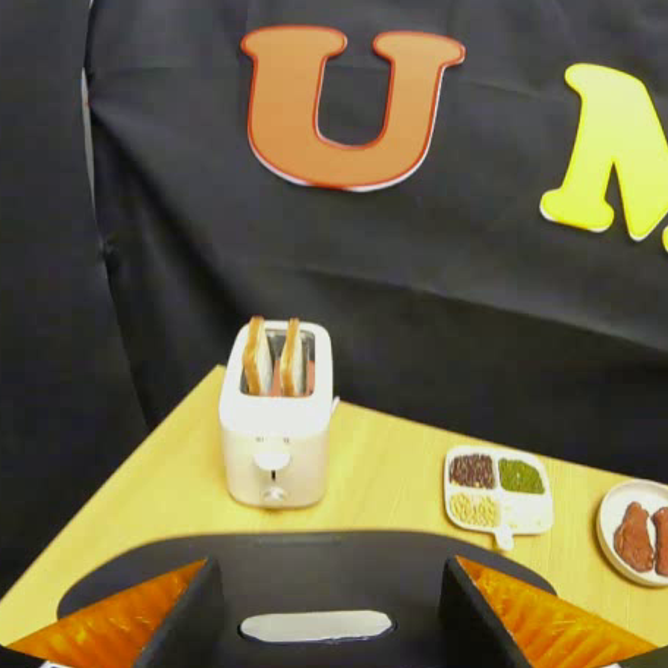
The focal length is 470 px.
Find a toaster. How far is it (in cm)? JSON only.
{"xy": [279, 429], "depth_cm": 45.3}
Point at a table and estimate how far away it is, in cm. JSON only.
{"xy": [396, 475], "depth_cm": 62.4}
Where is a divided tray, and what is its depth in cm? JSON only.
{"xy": [500, 491], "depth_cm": 60.1}
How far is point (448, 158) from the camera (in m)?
0.593
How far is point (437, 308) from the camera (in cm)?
72.8
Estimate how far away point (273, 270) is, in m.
0.748
